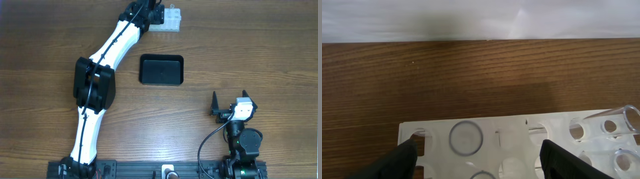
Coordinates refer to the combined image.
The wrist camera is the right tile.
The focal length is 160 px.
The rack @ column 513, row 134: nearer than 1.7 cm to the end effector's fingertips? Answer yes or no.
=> No.
